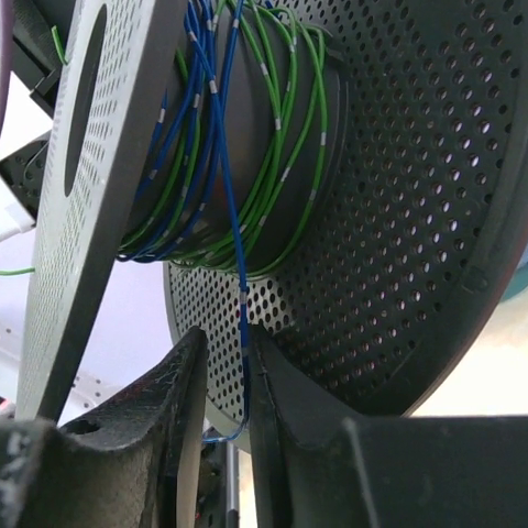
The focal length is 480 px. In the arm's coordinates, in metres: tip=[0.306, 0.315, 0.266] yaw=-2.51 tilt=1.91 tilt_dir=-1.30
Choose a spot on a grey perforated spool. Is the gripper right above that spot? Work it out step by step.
Grey perforated spool: at (375, 305)
Going straight down, the gripper lands at: (228, 332)
Error right in the picture ≈ 0.042 m
Error up in the picture ≈ -0.026 m (measured in the arm's xy plane; from this camera angle, the point appears above the landing spot)
Picture right, in the arm's axes = (cos(yaw), sin(yaw)) = (cos(-2.51), sin(-2.51)) = (-0.807, -0.590)
Picture up, in the arm's axes = (-sin(yaw), cos(yaw)) = (0.590, -0.807)
Move = error right * picture right + error up * picture up = 0.042 * (-0.807, -0.590) + (-0.026) * (0.590, -0.807) = (-0.049, -0.004) m
New position = tip + move = (0.306, 0.315) + (-0.049, -0.004) = (0.257, 0.311) m
Distance to move = sqrt((-0.049)^2 + (-0.004)^2) = 0.049 m
Lined up (within 0.02 m)? 0.049 >= 0.02, so no
